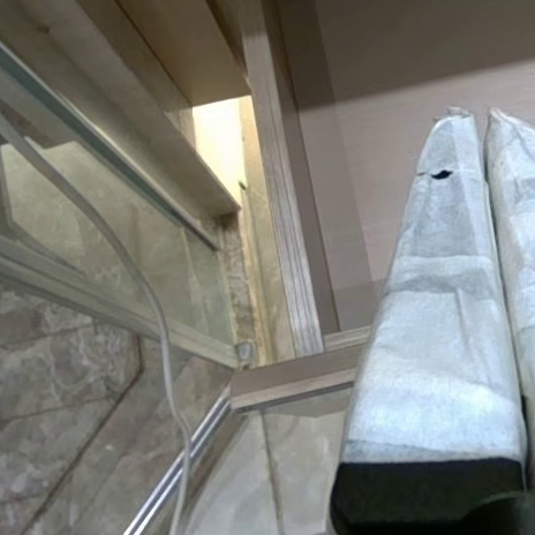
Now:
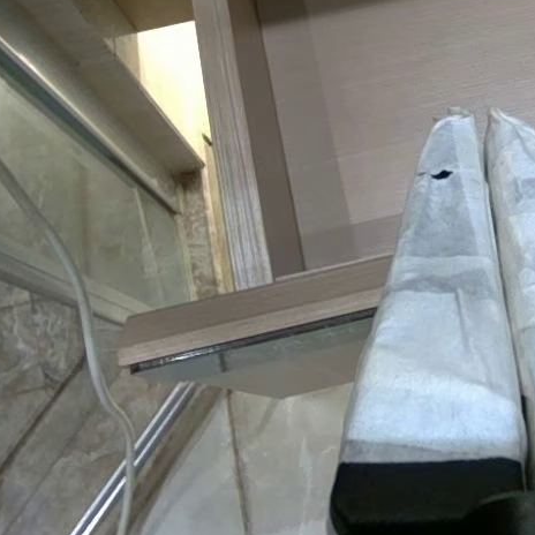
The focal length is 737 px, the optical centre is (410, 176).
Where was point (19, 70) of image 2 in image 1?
[112, 156]
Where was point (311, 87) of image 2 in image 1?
[338, 161]
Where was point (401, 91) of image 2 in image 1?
[411, 165]
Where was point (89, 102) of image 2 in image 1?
[156, 169]
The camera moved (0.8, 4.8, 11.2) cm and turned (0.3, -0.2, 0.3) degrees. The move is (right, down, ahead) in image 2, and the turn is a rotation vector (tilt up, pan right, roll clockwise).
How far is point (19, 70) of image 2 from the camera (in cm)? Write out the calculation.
Same point in image 1: (112, 156)
Lens distortion: small
Corrected for the turn = (112, 156) rotated by (-0.3, 0.2, -0.3) degrees = (115, 161)
Disparity in x = 115 − 19 = 96 px
Pixels from centre = 115 − 410 = -295 px
Depth = (focal length × move right − pixels from centre × move ahead) ÷ disparity = (737 × 0.8 − (-295) × 11.2) ÷ 96 = (589.6 − (-3304)) ÷ 96 = 3893.6 ÷ 96 = 40.6 cm
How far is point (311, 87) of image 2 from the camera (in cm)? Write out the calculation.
Same point in image 1: (338, 161)
Lens distortion: small
Corrected for the turn = (338, 161) rotated by (-0.3, 0.2, -0.3) degrees = (341, 165)
Disparity in y = 165 − 87 = 78 px
Pixels from centre = 165 − 176 = -11 px
Depth = (focal length × move down − pixels from centre × move ahead) ÷ disparity = (737 × 4.8 − (-11) × 11.2) ÷ 78 = (3537.6 − (-123.2)) ÷ 78 = 3660.8 ÷ 78 = 46.9 cm
